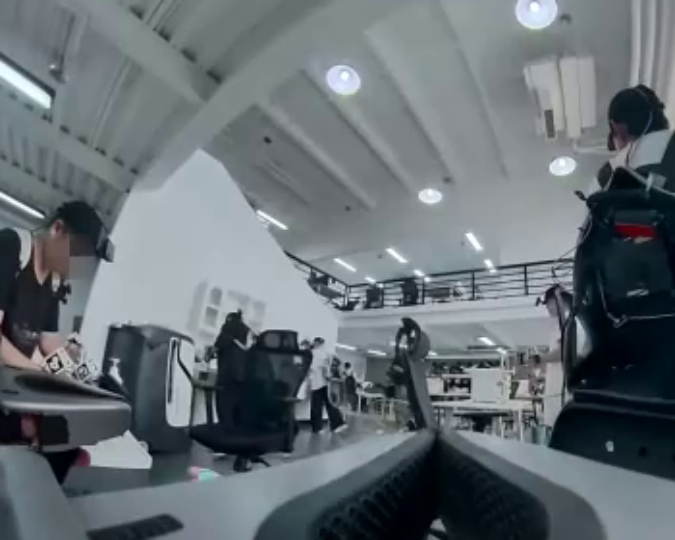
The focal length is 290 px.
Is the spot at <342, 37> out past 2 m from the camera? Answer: No.
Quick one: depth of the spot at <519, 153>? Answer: ~5.57 m.
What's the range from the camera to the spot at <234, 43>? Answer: ~1.73 m.
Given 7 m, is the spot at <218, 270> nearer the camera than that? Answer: Yes.
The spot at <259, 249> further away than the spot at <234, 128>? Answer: No.
